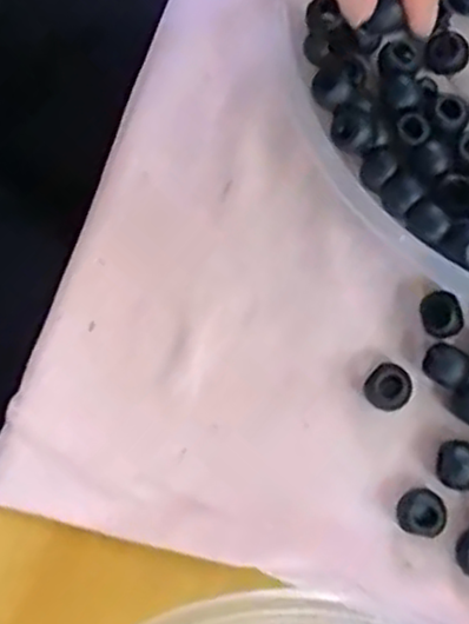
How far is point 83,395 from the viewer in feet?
0.947

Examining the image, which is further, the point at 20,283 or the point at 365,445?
the point at 20,283

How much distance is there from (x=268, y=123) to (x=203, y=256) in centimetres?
5.4

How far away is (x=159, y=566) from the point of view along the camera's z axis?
29.2 centimetres

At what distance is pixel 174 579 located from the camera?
29.2 centimetres

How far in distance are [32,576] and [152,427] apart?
0.063 m

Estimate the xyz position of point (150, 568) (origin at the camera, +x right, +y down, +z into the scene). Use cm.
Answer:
(-2.8, 8.6, 29.1)

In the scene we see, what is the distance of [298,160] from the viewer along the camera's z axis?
0.955ft

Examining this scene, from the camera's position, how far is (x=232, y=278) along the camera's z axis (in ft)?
0.951

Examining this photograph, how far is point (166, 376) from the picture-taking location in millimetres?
289

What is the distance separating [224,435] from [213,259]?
0.060 m

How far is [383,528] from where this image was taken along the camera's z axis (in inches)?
10.96

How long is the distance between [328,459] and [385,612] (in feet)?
0.164

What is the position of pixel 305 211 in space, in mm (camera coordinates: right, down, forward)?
(25, -36, 289)

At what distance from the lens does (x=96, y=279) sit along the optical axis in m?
0.294

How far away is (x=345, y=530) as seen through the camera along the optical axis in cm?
27.7

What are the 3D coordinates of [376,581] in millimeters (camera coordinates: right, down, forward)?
(46, 86, 274)

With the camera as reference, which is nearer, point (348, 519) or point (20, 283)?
point (348, 519)

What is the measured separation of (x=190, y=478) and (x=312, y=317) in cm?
6.8

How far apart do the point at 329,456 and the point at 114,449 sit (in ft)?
0.238
